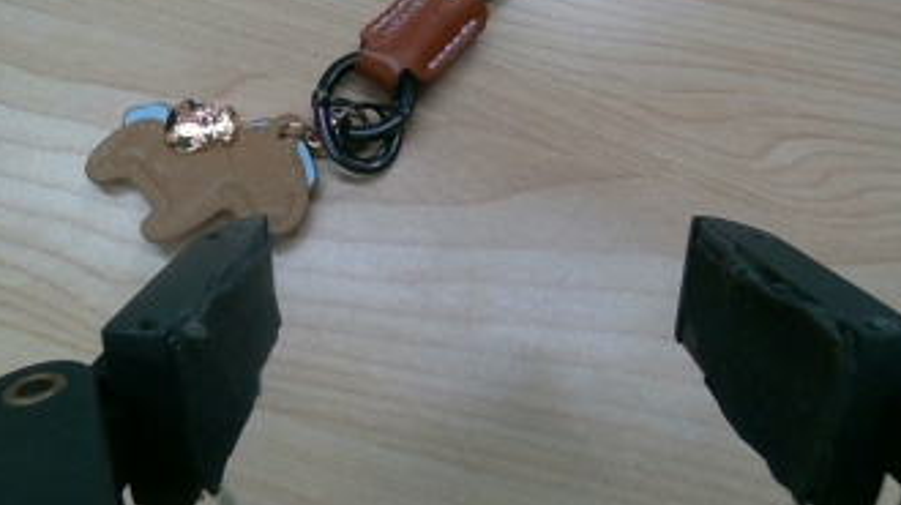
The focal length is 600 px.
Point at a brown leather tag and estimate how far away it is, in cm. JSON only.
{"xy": [416, 36], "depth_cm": 16.0}
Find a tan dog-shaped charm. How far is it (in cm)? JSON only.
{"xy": [249, 176], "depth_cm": 15.1}
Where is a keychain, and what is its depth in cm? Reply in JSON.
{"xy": [211, 165], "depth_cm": 15.2}
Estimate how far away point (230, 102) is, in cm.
16.4
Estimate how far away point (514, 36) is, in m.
0.178
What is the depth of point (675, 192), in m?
0.163
